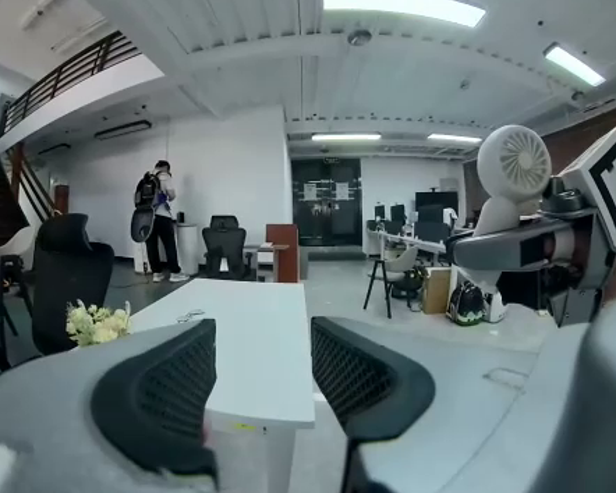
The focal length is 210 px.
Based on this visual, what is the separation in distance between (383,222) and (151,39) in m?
4.793

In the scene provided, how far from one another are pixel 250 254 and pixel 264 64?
240.4cm

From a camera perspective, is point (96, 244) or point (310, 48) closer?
point (96, 244)

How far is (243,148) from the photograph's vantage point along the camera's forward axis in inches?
113.47

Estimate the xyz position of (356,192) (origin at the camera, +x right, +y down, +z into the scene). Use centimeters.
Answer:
(118.3, -126.8, 504.7)

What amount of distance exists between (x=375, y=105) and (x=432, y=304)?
3014mm

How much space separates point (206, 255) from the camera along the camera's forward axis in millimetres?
2391

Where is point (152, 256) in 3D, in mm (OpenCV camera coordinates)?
(-2095, 200, 2395)

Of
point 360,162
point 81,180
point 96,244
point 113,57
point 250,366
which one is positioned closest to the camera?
point 250,366

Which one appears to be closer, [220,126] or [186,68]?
[186,68]

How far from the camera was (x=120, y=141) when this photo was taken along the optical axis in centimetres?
259.4

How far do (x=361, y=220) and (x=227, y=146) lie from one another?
3.537 m

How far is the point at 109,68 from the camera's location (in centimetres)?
131.1

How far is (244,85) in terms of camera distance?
87.72 inches

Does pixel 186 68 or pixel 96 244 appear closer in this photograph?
pixel 96 244

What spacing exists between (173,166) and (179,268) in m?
1.707

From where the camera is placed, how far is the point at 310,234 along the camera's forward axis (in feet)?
16.851

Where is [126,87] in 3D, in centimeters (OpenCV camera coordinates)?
(-198.2, -180.1, 139.3)

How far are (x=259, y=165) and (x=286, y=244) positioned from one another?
127.0cm

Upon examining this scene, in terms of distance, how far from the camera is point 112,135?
215.7 cm

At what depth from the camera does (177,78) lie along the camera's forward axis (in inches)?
59.73

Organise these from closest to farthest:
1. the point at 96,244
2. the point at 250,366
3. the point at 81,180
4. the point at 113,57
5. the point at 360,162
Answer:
the point at 250,366 → the point at 96,244 → the point at 113,57 → the point at 81,180 → the point at 360,162

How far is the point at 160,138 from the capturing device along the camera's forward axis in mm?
2690
